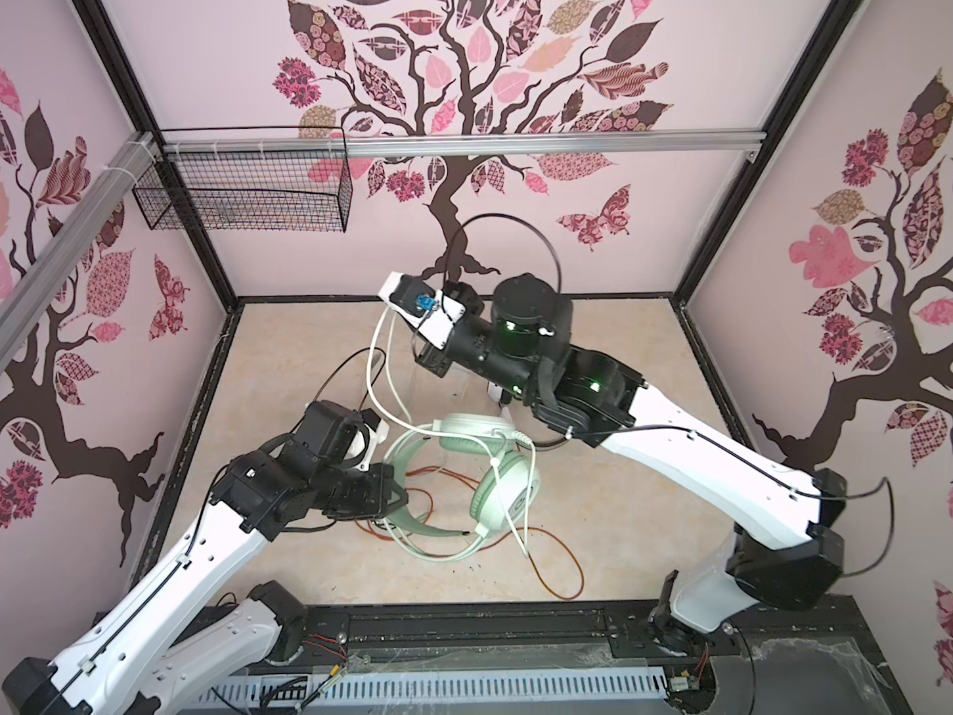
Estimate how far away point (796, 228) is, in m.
0.857
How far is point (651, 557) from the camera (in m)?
0.837
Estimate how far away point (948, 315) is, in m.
0.631
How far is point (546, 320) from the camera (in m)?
0.404
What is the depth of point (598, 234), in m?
1.156
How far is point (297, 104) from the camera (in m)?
0.892
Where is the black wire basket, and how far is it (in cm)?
(237, 179), 96.2 cm
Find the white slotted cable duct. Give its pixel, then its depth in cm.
(433, 687), 71.8 cm
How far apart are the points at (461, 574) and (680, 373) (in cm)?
67.0
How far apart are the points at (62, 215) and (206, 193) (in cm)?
55.2
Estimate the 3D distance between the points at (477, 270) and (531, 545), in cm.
66.6
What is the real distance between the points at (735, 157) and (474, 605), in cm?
102.1
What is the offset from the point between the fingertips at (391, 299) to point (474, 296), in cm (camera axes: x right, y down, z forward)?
9.8, 0.1, -4.9
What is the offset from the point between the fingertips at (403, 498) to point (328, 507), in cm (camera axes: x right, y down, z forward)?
-8.3, -3.0, -12.6
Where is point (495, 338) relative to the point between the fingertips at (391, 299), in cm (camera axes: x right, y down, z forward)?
11.1, 4.8, -13.4
